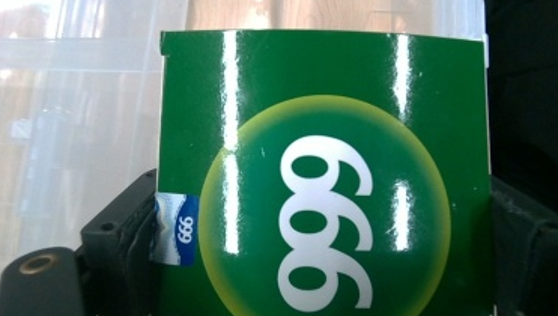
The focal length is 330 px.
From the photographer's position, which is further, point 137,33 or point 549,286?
point 137,33

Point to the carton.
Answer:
(327, 193)

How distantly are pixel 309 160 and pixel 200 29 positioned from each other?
235 mm

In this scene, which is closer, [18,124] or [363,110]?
[363,110]

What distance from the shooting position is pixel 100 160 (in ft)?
0.838

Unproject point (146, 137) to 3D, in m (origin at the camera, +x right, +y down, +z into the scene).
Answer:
(-0.104, -0.016, 0.257)

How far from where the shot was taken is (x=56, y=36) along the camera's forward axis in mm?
278

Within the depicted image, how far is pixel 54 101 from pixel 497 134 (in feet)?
1.229

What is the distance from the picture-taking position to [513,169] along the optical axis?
29.3 centimetres

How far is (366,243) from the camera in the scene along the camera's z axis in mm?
67

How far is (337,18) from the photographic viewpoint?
0.257 meters

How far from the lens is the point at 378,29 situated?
0.253 meters

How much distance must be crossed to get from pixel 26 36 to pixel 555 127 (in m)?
0.434

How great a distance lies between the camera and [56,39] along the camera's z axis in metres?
0.277

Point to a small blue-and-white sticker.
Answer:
(178, 230)

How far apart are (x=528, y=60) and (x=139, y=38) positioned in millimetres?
313

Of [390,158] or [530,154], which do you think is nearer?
[390,158]

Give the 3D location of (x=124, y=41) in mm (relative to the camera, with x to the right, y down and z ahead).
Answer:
(-129, -97, 271)

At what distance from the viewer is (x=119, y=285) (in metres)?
0.065
